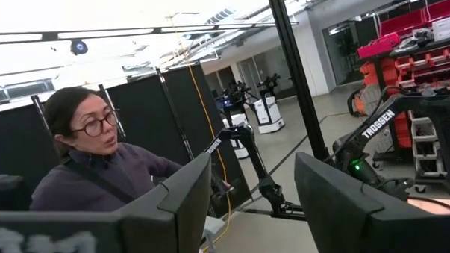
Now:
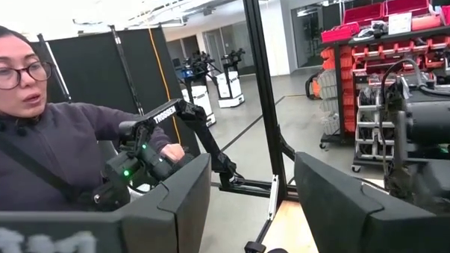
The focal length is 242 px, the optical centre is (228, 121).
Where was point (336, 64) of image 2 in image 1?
[378, 78]
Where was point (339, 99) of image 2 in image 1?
hidden
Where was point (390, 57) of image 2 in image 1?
[441, 64]
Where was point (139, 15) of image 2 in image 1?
[178, 55]
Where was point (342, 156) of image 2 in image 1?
[400, 175]
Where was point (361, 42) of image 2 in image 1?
[404, 52]
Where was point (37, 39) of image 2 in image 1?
[98, 89]
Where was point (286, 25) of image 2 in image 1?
[319, 45]
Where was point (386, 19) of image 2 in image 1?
[429, 25]
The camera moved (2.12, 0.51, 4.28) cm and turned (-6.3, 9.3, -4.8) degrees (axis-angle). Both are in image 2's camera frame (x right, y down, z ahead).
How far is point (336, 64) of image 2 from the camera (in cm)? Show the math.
Match in image 1: (378, 78)
Lens distortion: small
Without the rotation = (378, 78) rotated by (6.3, -9.3, 4.8) degrees = (335, 65)
Shift in x = 335 − 336 = -1 px, too small to triangulate
Depth ≈ 252.7 cm
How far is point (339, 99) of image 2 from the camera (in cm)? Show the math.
Match in image 1: hidden, so can't triangulate
Depth ≈ 261.7 cm
